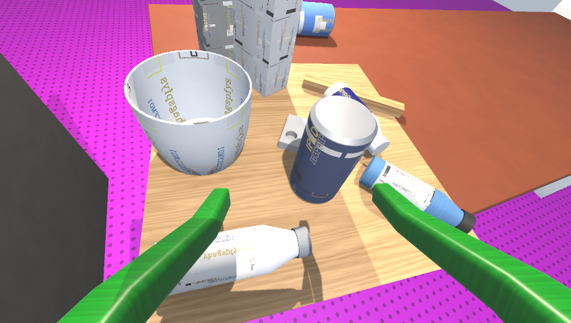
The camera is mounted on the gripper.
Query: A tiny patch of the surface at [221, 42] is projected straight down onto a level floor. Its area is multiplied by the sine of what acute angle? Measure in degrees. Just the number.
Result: 0
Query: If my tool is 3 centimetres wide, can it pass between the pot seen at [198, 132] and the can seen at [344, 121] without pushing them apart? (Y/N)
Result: Y.
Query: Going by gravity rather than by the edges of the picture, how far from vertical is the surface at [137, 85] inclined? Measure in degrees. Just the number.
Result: 1
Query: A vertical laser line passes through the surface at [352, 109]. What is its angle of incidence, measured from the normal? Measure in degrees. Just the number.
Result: 0
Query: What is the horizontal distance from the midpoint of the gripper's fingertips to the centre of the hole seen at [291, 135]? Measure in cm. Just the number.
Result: 17
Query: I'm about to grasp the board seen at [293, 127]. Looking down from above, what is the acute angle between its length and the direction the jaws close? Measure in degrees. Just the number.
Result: 74
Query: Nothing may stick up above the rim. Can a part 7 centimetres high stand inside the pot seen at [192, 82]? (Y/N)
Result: Y.
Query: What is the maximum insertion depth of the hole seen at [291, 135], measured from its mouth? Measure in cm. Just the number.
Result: 1
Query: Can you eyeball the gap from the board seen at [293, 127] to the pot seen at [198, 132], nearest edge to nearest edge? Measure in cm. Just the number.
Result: 5
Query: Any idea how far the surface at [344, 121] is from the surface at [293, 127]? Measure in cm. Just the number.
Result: 14
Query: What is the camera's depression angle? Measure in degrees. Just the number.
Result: 53
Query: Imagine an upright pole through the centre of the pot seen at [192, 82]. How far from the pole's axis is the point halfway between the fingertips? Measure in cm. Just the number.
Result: 18
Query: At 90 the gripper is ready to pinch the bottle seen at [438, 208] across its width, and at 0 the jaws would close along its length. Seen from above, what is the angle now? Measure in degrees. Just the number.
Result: 34
